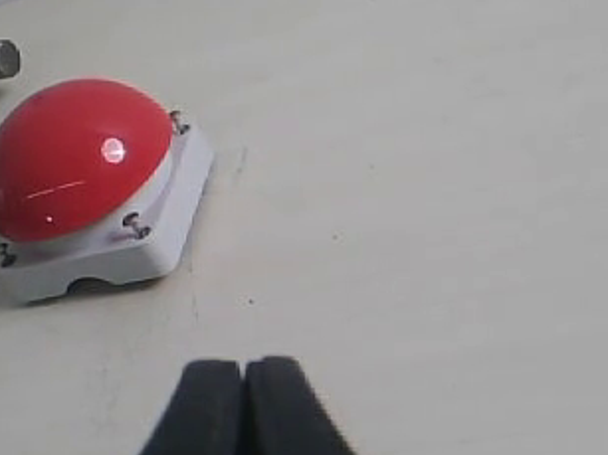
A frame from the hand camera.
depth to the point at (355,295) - 0.372 m.
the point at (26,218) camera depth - 0.409 m.
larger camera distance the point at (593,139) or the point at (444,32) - The point at (444,32).
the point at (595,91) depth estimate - 0.405 m.
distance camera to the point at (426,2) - 0.506 m.
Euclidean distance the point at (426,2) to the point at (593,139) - 0.154 m.
